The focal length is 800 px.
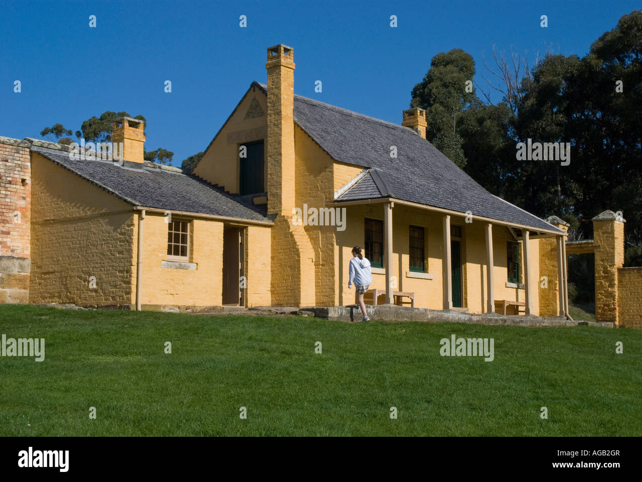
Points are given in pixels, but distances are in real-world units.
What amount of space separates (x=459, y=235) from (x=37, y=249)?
12876 millimetres

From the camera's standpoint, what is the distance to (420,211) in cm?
2376

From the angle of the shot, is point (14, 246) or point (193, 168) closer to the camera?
point (14, 246)

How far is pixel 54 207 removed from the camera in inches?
846

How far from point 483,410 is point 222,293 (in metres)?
13.6

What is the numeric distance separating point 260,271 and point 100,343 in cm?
902

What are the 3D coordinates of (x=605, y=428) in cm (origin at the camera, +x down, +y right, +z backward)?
(215, 327, -917)

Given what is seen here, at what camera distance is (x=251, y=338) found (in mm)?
14130

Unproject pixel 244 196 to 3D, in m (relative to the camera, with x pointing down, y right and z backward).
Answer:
(-1.37, -2.33, -24.23)

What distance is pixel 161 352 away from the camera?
1265 centimetres

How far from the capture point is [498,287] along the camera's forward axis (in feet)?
88.3

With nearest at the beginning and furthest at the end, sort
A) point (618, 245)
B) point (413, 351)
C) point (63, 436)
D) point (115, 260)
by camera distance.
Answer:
point (63, 436), point (413, 351), point (115, 260), point (618, 245)

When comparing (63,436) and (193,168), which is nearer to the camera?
(63,436)

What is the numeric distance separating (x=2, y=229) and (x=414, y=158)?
13122 mm

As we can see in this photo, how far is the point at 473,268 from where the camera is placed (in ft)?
85.8

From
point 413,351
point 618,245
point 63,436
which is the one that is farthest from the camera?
point 618,245

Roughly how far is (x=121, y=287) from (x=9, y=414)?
10633 mm

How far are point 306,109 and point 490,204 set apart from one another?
674cm

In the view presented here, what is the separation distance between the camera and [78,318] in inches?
652

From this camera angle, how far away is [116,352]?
12.7 metres

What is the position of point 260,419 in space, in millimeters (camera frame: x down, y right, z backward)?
(1981, -677, -8834)

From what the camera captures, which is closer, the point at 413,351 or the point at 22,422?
the point at 22,422

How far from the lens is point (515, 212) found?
26.7 meters
